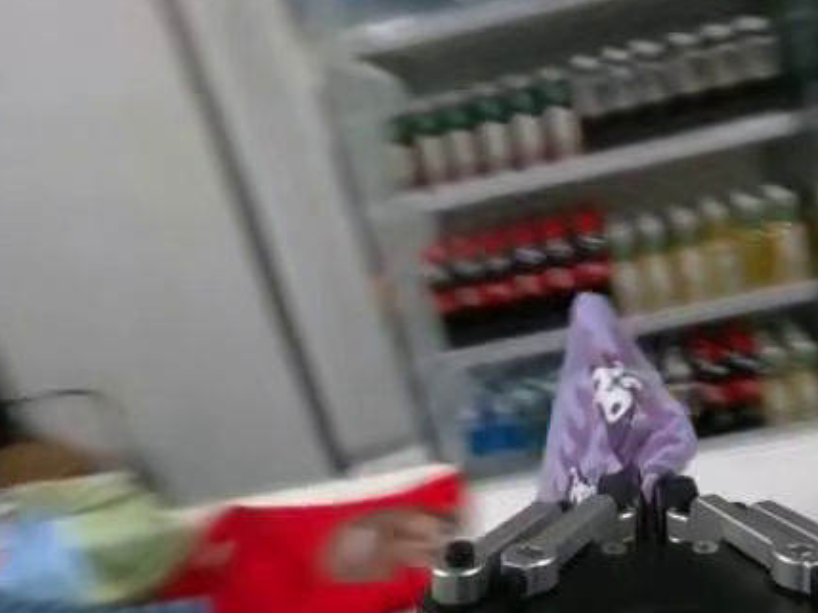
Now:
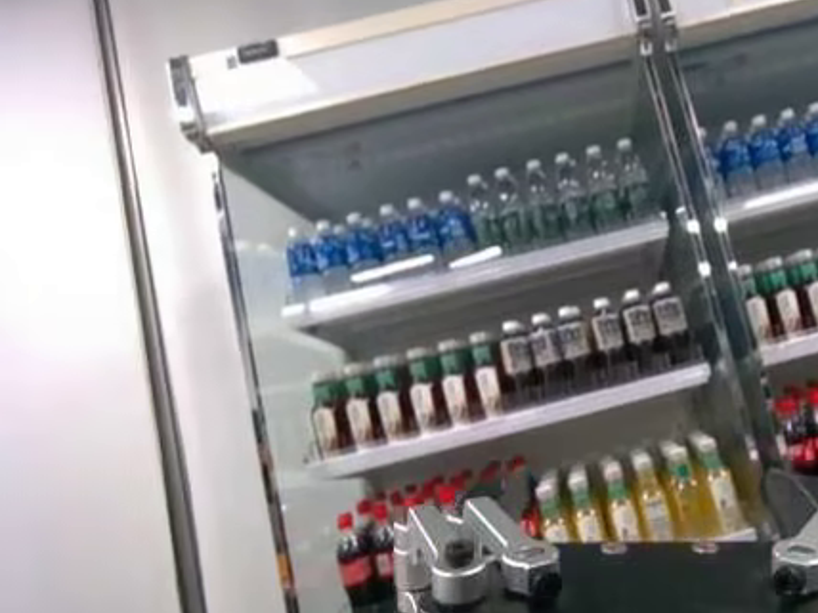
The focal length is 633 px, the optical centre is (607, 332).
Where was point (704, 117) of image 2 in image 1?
out of view
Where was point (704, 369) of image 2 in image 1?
[789, 119]
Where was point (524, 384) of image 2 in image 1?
[601, 126]
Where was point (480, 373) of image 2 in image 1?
[554, 113]
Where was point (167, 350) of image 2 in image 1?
[211, 71]
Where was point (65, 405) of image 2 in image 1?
[124, 128]
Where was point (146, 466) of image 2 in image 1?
[217, 193]
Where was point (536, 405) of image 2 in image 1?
[614, 148]
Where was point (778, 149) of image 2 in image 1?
out of view
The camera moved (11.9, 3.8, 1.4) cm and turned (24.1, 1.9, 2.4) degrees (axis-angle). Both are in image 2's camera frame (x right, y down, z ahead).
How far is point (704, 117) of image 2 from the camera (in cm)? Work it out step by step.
In image 1: out of view, so can't triangulate
Estimated depth ~ 160.6 cm
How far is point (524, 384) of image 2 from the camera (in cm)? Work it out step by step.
In image 1: (601, 126)
Lens distortion: small
Without the rotation = (601, 126) rotated by (-24.1, -1.9, -2.4) degrees = (578, 400)
Disparity in x = 578 - 524 = 54 px
Pixels from centre = 578 - 607 = -29 px
Depth = (focal length * move right - pixels from centre * move ahead) / disparity = (633 * 11.9 - (-29) * 1.4) / 54 = (7532.7 - (-40.6)) / 54 = 7573.3 / 54 = 140.2 cm
